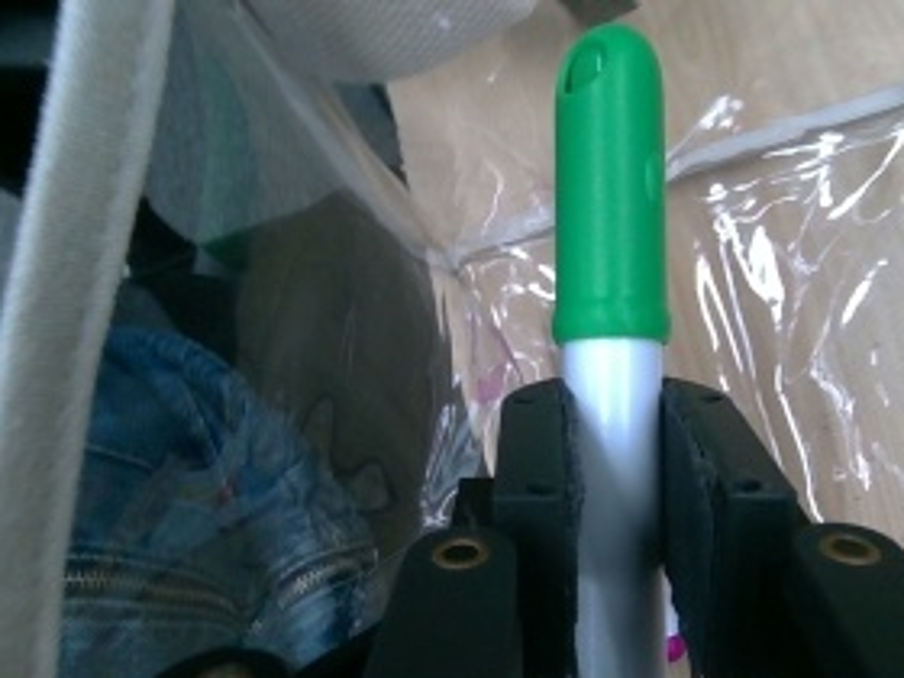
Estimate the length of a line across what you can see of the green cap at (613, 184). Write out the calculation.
Actual size: about 1.7 cm
Endpoints: (556, 184), (663, 184)
Size in the image = 663 - 556 = 107 px
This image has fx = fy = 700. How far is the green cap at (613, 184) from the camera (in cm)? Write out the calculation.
Depth = focal length * actual size / size in the image = 700 * 1.7 / 107 = 11.1 cm
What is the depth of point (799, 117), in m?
0.271
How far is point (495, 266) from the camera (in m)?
0.281
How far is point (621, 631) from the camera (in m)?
0.099
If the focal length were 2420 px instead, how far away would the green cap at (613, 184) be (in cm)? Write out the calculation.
Depth = focal length * actual size / size in the image = 2420 * 1.7 / 107 = 38.4 cm
